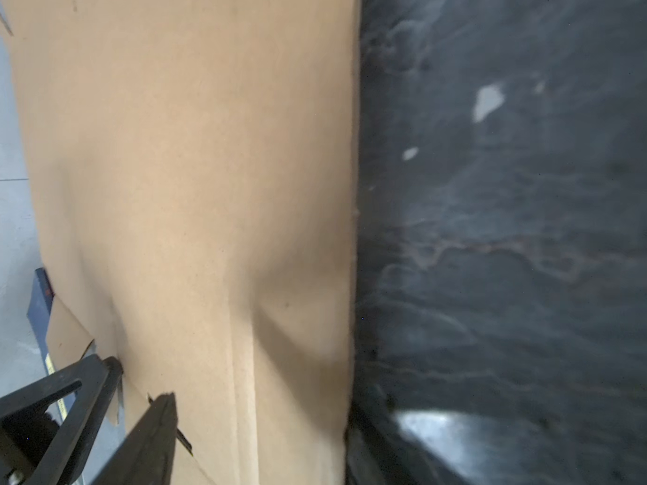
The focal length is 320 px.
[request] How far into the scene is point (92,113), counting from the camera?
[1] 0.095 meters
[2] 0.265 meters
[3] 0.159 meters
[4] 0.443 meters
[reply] 3
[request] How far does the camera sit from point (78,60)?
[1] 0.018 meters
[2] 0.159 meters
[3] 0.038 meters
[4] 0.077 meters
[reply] 2
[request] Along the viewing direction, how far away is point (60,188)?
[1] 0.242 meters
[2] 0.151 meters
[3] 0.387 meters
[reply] 1
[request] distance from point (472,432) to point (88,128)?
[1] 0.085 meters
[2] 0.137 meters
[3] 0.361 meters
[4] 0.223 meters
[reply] 4
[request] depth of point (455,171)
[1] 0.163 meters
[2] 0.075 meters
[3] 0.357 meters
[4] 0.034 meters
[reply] 2
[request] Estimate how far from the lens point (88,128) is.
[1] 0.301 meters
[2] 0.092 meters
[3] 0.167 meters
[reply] 3
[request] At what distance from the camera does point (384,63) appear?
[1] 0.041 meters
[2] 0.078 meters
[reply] 2
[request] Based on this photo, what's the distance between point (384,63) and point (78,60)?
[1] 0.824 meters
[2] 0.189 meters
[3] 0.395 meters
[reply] 2
